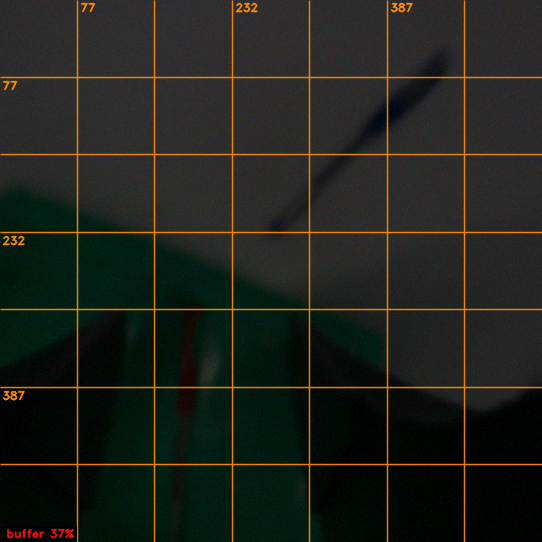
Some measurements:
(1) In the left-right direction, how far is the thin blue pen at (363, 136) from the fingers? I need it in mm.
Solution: right by 89 mm
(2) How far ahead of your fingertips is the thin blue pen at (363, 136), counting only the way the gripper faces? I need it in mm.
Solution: approximately 150 mm
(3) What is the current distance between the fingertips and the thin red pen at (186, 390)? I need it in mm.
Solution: approximately 122 mm
